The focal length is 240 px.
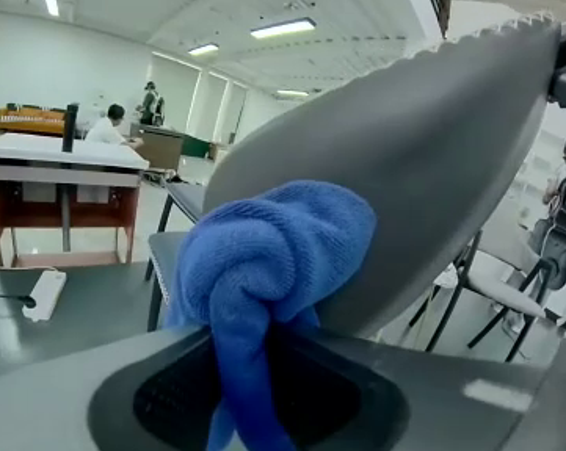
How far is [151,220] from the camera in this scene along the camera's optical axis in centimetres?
208.1

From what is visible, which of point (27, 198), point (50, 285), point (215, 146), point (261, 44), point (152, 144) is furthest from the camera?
point (215, 146)

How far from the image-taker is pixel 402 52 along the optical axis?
2792 mm

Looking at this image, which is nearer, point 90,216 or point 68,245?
point 68,245

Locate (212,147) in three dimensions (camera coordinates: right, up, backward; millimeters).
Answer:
(-1703, 1925, -5482)

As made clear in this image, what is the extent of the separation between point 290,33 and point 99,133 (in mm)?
3401

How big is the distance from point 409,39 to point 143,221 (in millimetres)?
3508

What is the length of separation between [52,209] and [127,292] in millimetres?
611

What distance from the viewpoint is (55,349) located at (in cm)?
43.8

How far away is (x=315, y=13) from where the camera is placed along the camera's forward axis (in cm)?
256.0

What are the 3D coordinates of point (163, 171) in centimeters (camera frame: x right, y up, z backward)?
(-183.7, 84.3, -332.9)

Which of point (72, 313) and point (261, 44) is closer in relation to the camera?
point (72, 313)

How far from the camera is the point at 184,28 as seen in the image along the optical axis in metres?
3.64

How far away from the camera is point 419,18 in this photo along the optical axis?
177.7 cm

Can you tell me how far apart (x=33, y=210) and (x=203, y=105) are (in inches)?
202.31

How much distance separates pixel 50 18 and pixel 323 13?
546.0 centimetres

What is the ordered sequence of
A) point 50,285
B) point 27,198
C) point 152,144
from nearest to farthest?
1. point 50,285
2. point 27,198
3. point 152,144

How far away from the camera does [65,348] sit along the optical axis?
460mm

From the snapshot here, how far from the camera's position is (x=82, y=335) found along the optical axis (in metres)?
0.52

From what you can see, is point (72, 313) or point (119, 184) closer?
point (72, 313)

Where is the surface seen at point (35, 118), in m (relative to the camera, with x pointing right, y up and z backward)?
(-5.090, 2.241, -3.037)

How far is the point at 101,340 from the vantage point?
0.55 metres

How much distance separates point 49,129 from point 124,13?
2.96m
